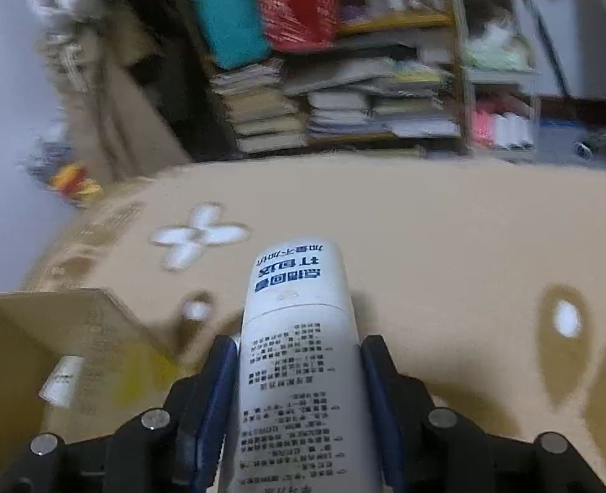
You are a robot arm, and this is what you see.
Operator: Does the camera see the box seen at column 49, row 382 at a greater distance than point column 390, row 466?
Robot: yes
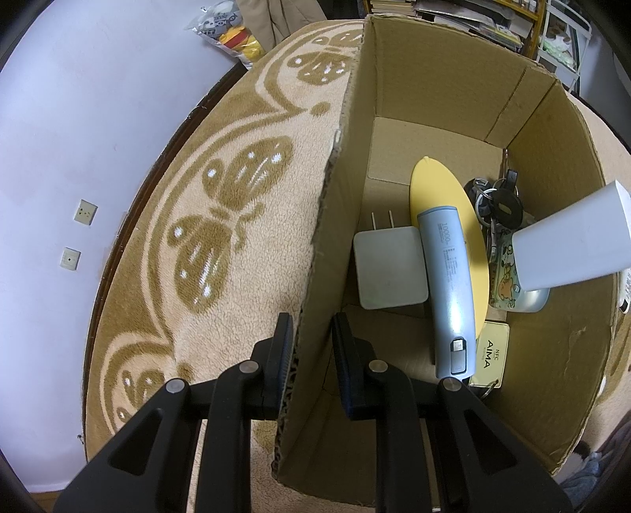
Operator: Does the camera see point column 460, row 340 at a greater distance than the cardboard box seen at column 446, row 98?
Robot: no
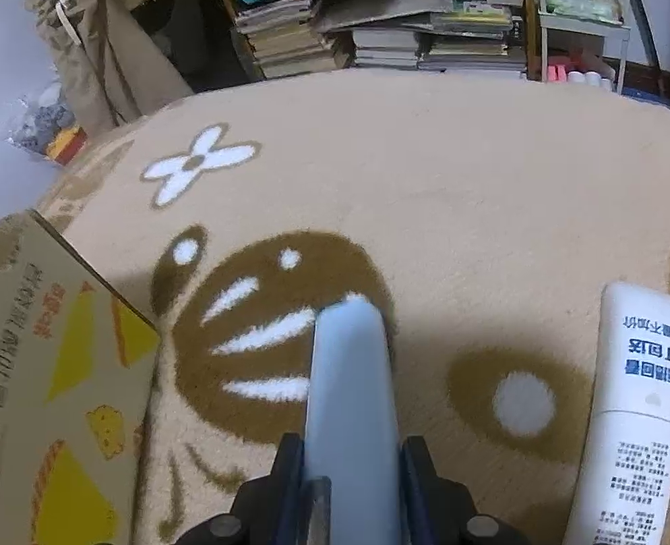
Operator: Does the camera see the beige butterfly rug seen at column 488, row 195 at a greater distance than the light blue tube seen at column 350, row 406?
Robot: yes
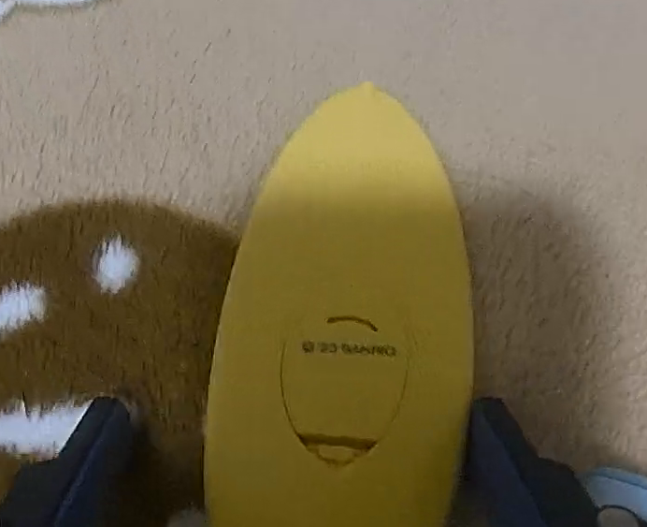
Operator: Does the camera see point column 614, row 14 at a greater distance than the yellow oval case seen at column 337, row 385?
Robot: yes
